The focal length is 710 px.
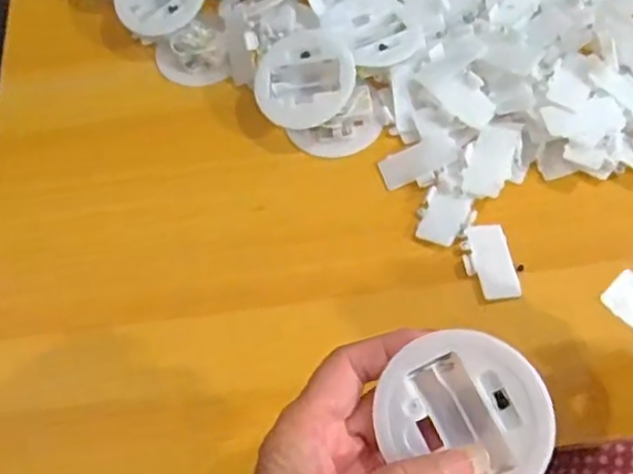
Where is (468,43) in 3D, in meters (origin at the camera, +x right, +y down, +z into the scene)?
(0.100, -0.127, 0.463)

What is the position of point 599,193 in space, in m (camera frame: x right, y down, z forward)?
(0.174, -0.027, 0.434)

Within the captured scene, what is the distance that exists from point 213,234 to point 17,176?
0.469 feet

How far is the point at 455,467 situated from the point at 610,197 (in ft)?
0.789

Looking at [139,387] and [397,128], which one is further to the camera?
[397,128]

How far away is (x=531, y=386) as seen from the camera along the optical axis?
0.852 ft

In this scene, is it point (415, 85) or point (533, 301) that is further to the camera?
point (415, 85)

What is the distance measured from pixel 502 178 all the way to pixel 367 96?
0.343 ft

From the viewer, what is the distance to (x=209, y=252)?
444 millimetres

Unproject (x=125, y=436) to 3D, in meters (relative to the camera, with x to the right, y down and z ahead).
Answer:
(-0.106, 0.112, 0.393)

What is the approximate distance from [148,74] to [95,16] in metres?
0.071

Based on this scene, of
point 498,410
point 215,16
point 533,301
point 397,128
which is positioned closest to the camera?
point 498,410

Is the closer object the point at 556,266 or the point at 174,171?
the point at 556,266

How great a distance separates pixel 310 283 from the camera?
421 mm

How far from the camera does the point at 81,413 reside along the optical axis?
39.9 cm

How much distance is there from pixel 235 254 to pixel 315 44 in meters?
0.147

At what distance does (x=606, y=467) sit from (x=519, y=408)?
0.598 ft

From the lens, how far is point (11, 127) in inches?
19.43

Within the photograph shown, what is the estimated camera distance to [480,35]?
18.27 inches

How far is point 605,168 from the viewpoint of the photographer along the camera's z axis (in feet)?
1.400

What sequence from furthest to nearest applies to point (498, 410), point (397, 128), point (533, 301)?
point (397, 128)
point (533, 301)
point (498, 410)

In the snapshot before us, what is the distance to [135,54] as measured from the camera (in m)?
0.522

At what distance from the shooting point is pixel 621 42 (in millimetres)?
460
